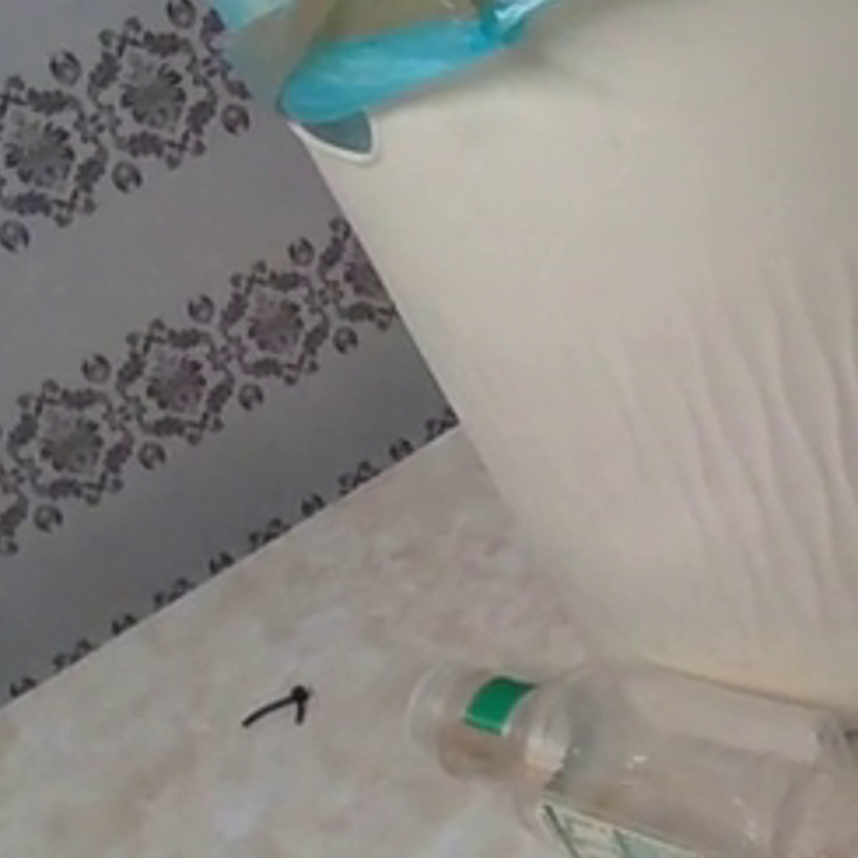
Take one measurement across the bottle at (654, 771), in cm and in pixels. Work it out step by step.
True size ≈ 16.3 cm
Edges: (419, 690), (856, 841)
Size in pixels = √((856 − 419)² + (841 − 690)²) = 462 px
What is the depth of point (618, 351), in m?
0.381
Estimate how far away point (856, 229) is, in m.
0.359
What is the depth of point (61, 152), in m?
0.639
